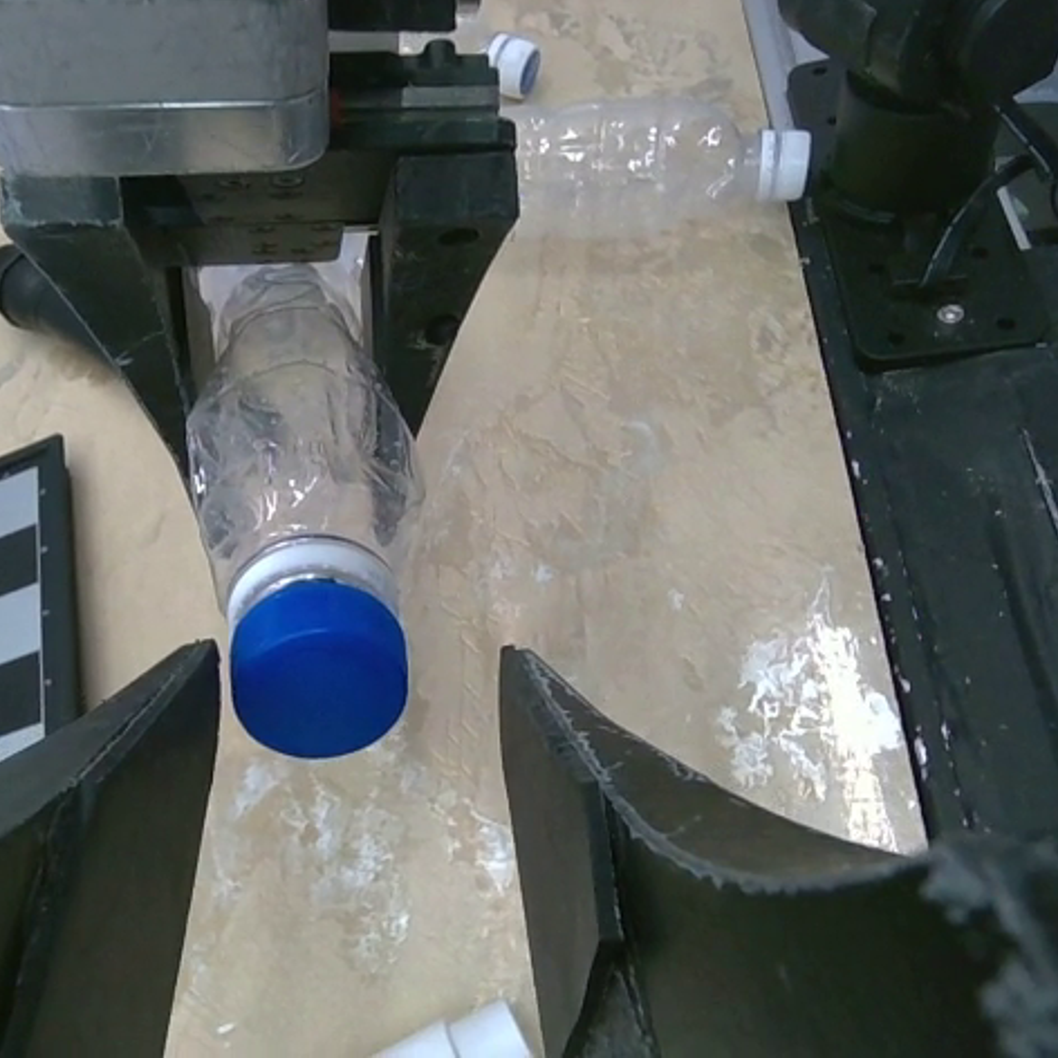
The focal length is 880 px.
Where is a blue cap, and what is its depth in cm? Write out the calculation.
Pixel: (317, 648)
Endpoints: (231, 669), (406, 669)
Size in the image = 406 - 231 = 175 px
True size ≈ 2.8 cm
Depth = focal length × true size / size in the image = 880 × 2.8 / 175 = 14.1 cm
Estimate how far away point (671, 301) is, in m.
0.42
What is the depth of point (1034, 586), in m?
0.30
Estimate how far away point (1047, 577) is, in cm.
30.4
